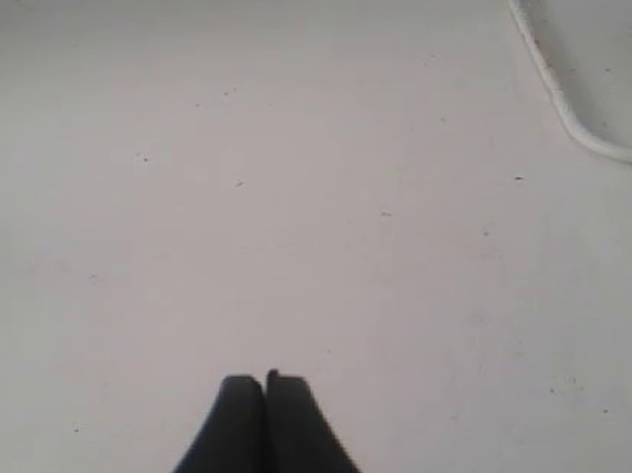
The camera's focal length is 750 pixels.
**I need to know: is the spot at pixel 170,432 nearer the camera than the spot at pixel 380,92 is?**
Yes

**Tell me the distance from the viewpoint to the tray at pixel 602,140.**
0.400 meters

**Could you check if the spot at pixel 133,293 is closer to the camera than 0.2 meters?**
No

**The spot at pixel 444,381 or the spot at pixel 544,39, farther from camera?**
The spot at pixel 544,39

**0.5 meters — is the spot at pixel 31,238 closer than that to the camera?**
Yes

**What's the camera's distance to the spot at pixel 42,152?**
0.395 meters

